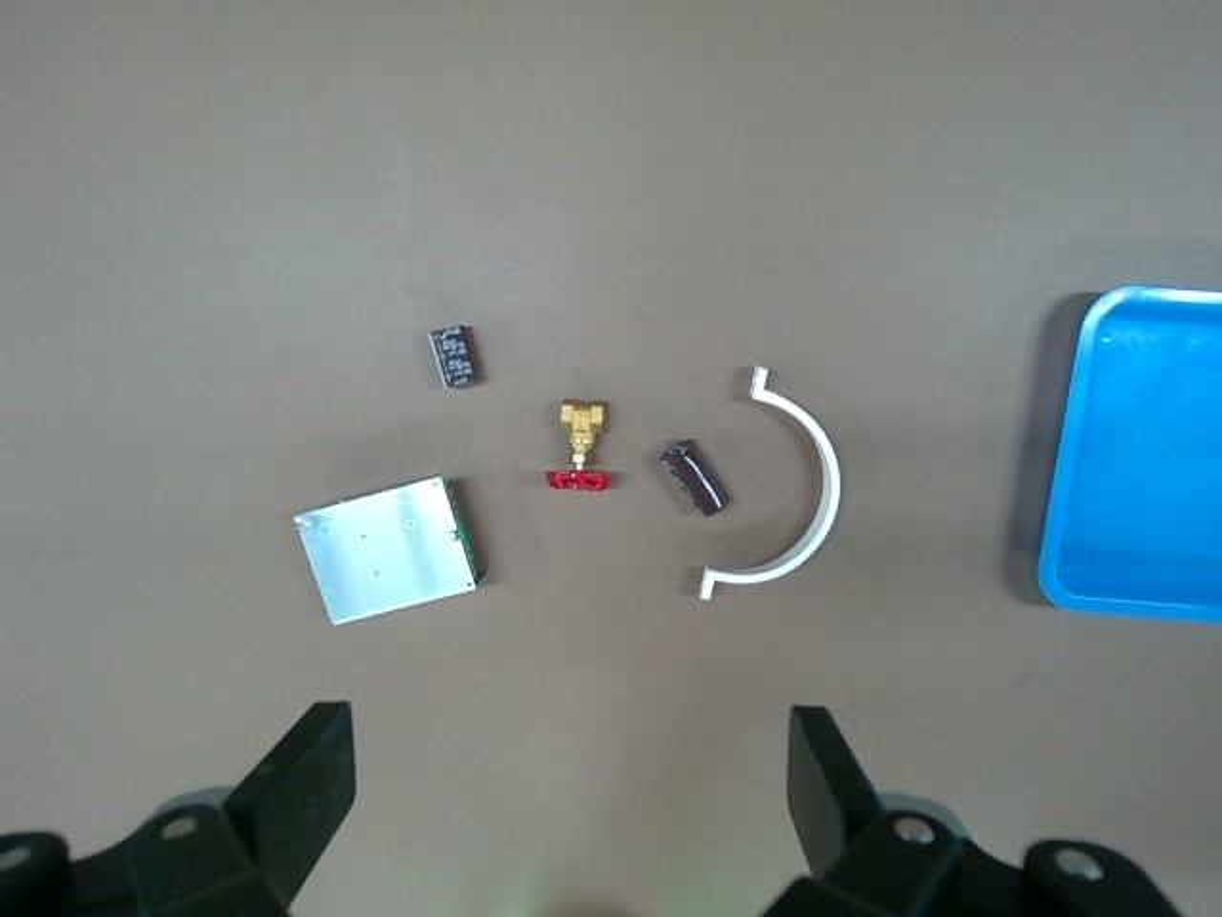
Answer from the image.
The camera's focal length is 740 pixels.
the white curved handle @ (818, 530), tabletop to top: 2.5 centimetres
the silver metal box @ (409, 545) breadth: 13.2 centimetres
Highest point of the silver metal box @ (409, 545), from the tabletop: 3.6 centimetres
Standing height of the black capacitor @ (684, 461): 2.5 centimetres
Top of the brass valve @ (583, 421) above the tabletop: 2.6 centimetres
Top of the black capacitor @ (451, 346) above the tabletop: 2.3 centimetres
